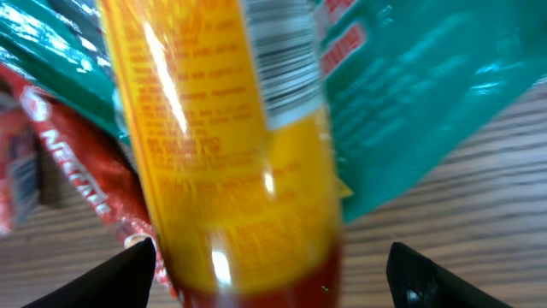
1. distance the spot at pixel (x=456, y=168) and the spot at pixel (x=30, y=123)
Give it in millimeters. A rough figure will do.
189 millimeters
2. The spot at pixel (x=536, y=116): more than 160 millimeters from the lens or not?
no
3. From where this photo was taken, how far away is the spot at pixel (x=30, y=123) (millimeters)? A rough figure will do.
129 millimeters
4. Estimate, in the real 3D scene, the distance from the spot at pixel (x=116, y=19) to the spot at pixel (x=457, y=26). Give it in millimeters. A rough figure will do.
90 millimeters
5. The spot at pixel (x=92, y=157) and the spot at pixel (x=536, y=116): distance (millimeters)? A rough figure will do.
179 millimeters
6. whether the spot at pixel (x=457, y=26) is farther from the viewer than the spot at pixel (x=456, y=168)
no
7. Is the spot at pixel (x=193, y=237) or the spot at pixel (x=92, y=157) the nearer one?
the spot at pixel (x=193, y=237)
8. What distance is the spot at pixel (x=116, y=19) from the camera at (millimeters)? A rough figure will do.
51 millimeters
